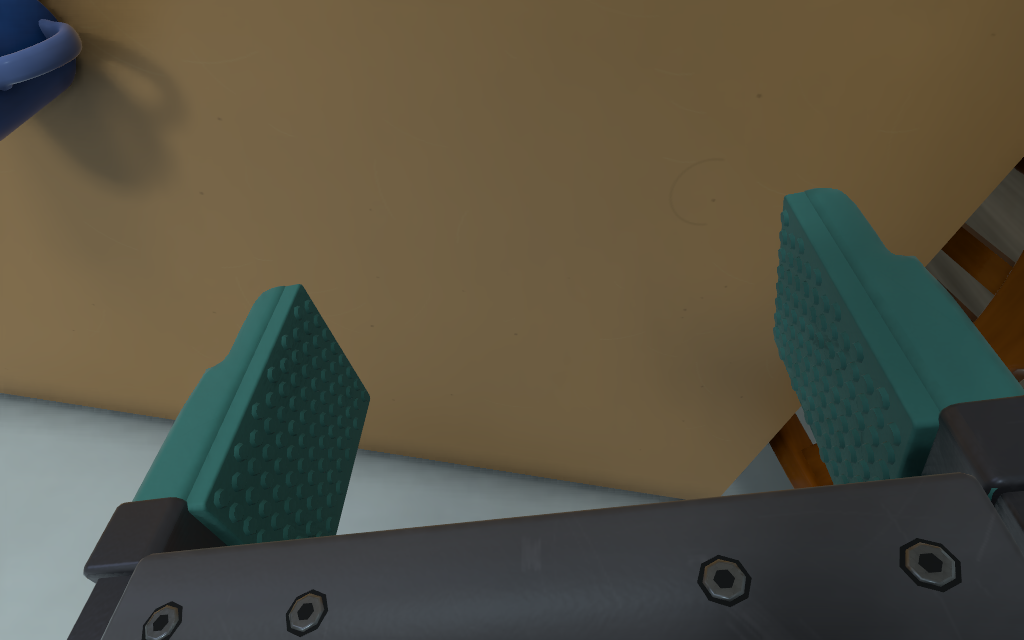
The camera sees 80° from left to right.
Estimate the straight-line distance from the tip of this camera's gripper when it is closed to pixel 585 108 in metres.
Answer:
0.339

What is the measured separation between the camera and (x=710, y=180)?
0.469 metres

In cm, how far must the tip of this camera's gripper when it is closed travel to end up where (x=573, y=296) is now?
42.4

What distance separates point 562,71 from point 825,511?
1.319 ft

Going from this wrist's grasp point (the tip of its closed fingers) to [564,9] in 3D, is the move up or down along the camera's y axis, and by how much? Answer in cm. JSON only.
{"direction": "up", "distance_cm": 19.6}

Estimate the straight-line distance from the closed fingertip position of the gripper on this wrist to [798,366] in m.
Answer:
0.051

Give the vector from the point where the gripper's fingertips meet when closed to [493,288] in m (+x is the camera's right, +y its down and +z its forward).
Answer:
(-0.024, -0.026, 0.416)

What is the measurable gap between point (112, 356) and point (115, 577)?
2.105ft

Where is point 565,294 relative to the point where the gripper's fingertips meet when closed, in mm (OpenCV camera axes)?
(41, -21, 419)

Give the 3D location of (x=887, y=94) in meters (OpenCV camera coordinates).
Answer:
(0.259, -0.155, 0.421)

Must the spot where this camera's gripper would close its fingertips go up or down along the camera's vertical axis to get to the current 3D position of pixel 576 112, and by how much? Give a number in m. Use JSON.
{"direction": "up", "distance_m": 0.146}

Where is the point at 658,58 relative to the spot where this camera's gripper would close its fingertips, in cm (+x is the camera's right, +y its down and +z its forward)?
(9.1, -17.3, 27.7)

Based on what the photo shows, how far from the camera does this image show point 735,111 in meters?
0.432

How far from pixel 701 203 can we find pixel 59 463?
0.680 m

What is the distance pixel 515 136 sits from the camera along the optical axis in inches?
17.65

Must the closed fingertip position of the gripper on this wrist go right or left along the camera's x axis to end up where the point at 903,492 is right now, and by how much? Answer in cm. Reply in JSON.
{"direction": "right", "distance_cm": 3.1}

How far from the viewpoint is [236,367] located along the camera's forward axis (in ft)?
0.361

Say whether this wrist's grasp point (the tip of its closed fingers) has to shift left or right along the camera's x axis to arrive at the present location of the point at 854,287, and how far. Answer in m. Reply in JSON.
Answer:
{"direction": "right", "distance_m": 0.043}

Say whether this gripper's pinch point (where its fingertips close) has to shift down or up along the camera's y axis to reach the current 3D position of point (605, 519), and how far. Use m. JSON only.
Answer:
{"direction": "down", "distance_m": 0.023}

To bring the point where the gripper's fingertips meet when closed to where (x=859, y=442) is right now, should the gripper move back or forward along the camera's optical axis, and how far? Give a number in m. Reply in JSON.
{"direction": "back", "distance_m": 0.040}
